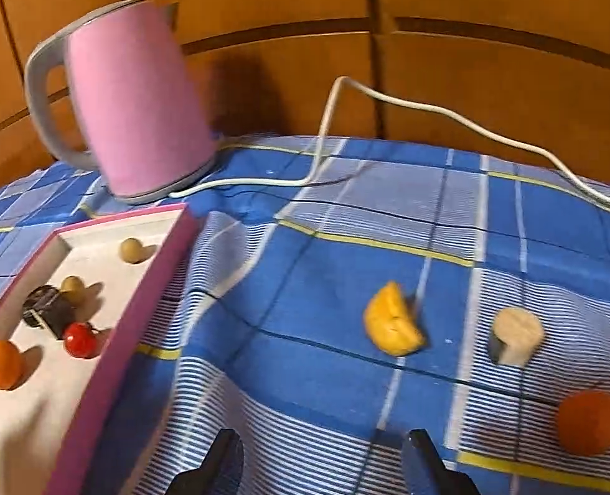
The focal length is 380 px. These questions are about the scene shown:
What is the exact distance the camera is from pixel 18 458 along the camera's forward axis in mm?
176

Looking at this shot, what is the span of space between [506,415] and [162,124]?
408 mm

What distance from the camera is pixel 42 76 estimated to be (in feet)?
1.09

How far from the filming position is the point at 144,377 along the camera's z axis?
0.22 m

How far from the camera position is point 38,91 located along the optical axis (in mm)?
337

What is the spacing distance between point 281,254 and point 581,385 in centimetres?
23.4

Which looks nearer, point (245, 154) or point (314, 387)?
point (314, 387)

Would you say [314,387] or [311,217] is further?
[311,217]

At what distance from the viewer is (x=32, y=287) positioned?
32.4 cm

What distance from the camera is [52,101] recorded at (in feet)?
2.17

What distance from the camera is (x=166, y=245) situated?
11.40 inches

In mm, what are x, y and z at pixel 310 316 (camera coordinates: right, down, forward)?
(3, 45, 248)

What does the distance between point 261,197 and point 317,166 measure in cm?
6.3

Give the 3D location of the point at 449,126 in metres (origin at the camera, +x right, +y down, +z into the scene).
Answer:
(0.174, -0.158, 0.437)

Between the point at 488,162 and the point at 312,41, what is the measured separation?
259 mm

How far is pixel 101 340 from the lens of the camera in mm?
250

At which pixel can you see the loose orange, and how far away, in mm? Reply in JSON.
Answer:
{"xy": [589, 422], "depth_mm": 134}

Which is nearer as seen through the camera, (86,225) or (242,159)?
(86,225)
